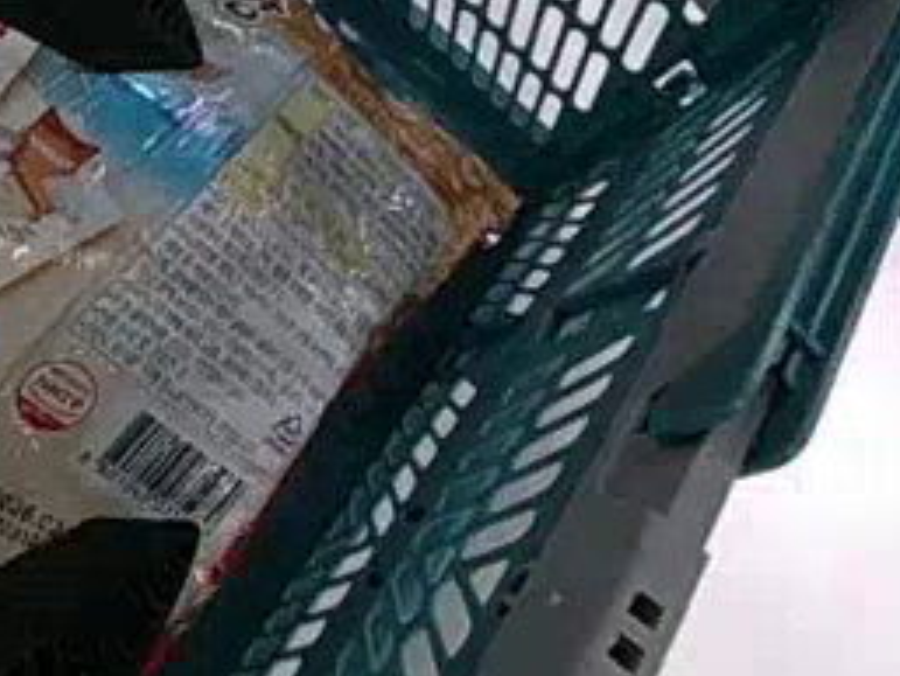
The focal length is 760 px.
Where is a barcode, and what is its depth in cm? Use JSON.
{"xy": [155, 464], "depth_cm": 16.5}
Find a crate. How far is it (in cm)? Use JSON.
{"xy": [702, 113], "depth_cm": 19.3}
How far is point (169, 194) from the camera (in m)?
0.17
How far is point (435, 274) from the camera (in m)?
0.22
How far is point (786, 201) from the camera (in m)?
0.12
